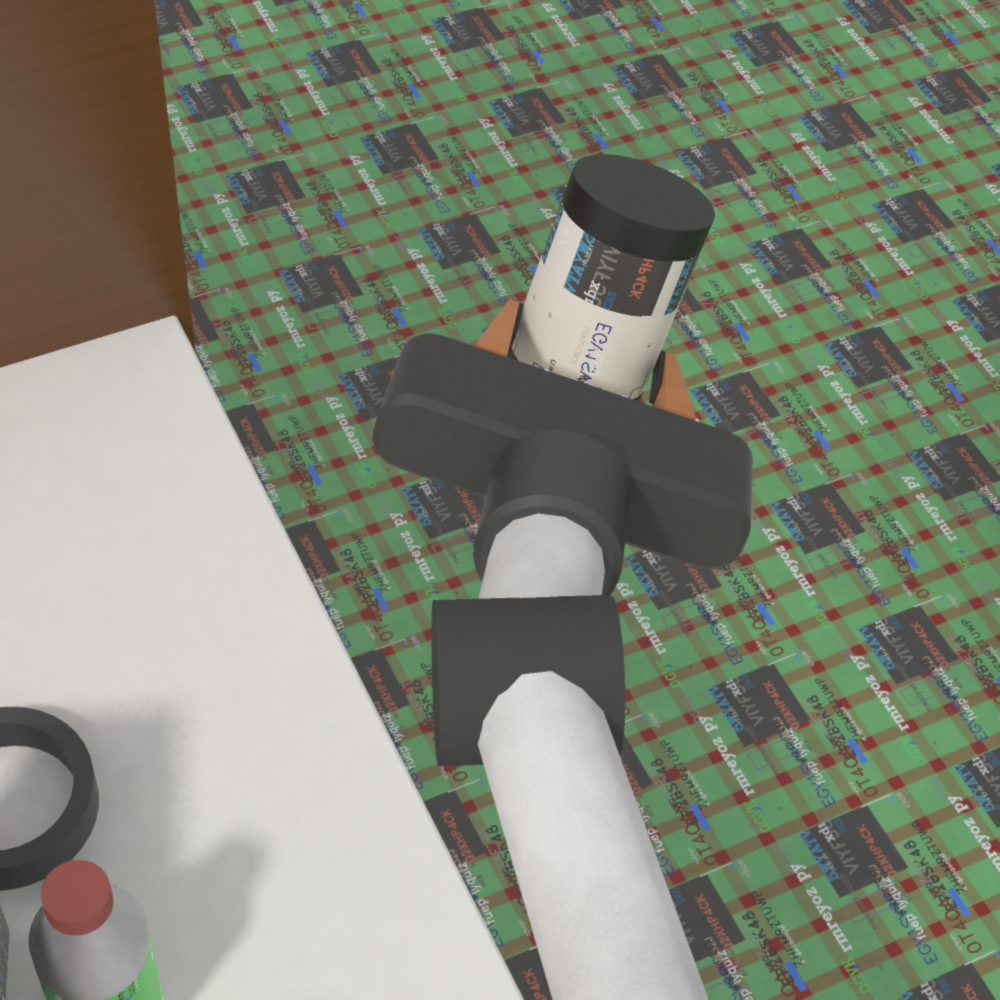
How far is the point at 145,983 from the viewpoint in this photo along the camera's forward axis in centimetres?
89.3

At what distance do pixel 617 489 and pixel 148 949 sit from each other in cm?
33.9

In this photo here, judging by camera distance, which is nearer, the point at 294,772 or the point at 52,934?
the point at 52,934

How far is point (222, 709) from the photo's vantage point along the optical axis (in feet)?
3.501

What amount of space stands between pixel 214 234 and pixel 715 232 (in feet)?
2.205

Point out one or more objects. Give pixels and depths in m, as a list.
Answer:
- bottle (613, 273): 0.802 m

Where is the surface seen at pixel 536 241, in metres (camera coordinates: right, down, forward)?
(0.049, -0.346, 2.573)

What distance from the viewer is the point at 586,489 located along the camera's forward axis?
699 millimetres

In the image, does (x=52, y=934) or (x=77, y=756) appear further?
(x=77, y=756)

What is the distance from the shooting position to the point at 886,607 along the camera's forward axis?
2.228m

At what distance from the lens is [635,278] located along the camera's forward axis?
2.633ft

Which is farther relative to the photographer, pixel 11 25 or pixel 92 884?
pixel 11 25

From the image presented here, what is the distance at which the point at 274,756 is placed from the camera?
1.050 m

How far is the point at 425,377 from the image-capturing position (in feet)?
2.453

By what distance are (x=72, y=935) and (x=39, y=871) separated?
15.2 centimetres

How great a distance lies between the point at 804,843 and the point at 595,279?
1341mm

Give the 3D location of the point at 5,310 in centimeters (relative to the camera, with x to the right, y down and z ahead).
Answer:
(-30.3, -11.6, 118.0)

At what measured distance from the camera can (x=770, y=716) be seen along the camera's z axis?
2130mm
